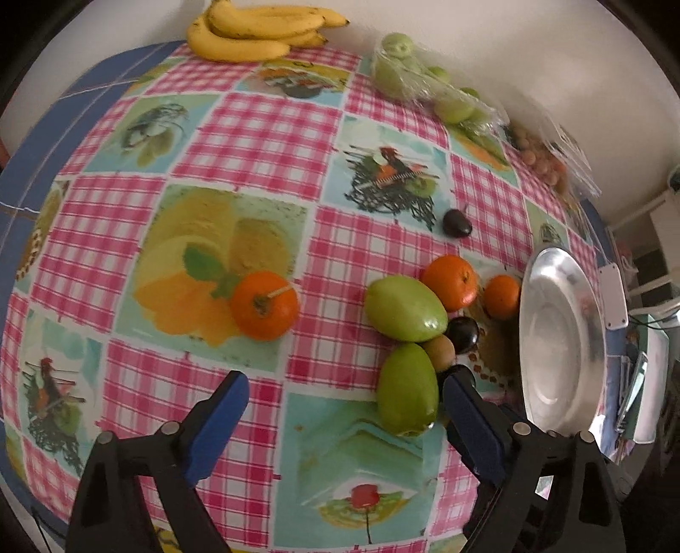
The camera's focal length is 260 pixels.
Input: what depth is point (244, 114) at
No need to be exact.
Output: 19 cm
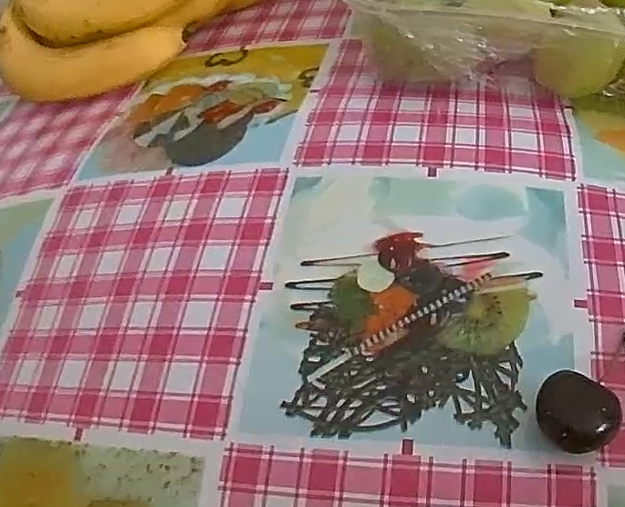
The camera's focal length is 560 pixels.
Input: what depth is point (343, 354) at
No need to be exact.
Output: 20 cm
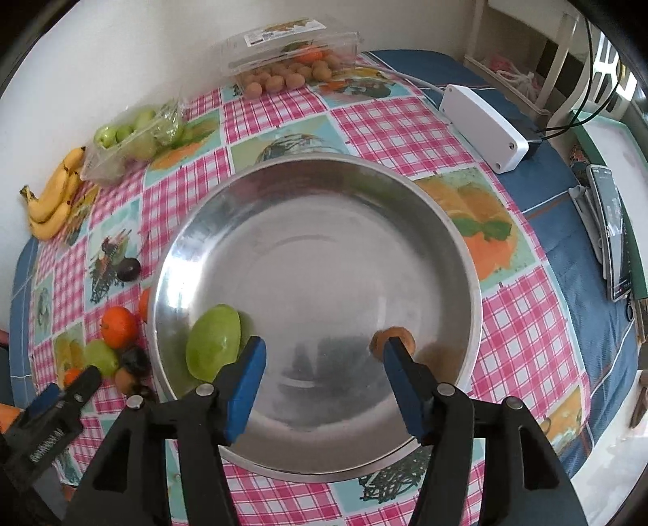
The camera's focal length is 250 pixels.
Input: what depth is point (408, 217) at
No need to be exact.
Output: 18 cm
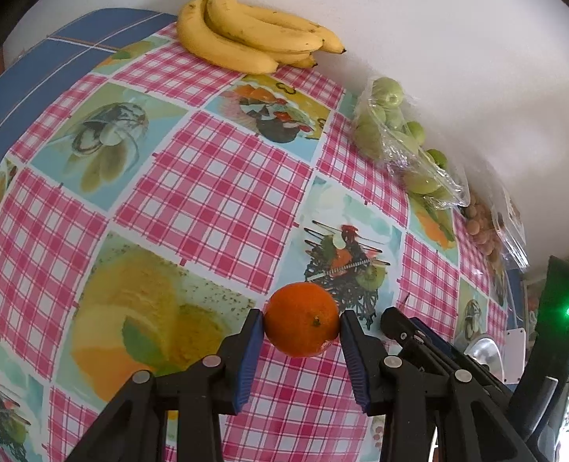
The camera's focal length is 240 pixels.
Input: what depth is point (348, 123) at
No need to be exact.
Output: 29 cm
